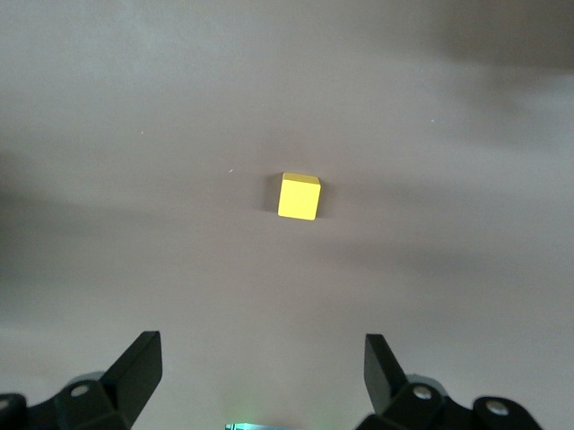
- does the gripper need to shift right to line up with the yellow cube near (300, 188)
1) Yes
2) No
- 1
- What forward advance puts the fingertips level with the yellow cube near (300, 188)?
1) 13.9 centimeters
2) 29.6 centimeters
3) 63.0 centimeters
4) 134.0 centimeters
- 2
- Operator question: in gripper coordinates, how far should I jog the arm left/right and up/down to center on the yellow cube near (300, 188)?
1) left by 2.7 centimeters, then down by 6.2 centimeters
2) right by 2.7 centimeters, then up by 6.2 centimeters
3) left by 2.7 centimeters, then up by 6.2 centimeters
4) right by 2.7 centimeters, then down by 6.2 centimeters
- 2
